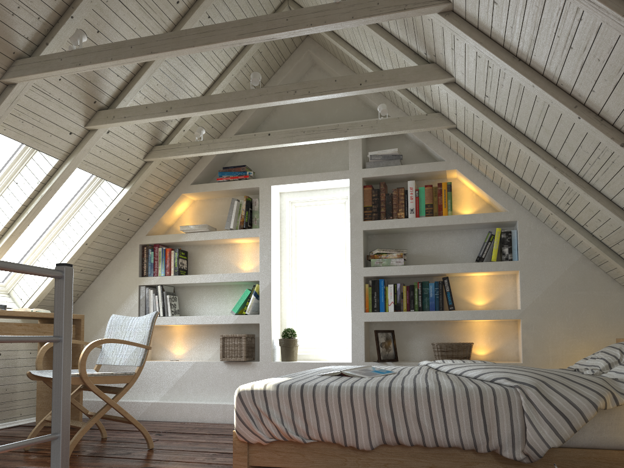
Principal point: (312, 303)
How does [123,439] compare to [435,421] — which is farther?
[123,439]

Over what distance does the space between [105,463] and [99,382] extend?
0.43 metres

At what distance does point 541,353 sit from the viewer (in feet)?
11.3

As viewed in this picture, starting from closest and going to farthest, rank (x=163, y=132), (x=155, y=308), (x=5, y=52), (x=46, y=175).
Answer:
(x=5, y=52)
(x=46, y=175)
(x=163, y=132)
(x=155, y=308)

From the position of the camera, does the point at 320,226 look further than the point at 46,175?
Yes

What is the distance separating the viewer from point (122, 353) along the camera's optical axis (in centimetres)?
325

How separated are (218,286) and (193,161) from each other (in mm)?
995

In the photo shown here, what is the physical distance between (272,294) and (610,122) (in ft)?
8.44

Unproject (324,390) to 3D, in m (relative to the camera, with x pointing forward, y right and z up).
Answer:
(1.93, 0.05, -0.31)

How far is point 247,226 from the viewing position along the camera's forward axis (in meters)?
4.06

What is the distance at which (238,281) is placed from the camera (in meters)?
4.07

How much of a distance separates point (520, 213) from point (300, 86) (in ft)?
5.61

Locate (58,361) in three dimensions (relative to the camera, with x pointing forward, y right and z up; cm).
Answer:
(140, -66, -15)

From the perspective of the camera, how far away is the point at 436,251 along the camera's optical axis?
388cm

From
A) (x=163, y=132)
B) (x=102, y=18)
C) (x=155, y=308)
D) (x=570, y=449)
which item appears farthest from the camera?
(x=155, y=308)

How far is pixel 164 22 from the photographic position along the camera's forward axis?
302cm

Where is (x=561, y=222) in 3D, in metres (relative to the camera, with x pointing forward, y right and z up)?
(3.07, 1.43, 0.46)

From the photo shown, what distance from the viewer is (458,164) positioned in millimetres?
3675

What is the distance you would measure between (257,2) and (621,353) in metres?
2.94

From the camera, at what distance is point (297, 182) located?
157 inches

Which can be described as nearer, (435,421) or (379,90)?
(435,421)

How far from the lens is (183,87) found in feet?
11.5

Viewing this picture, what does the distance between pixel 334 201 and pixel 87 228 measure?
1.85m
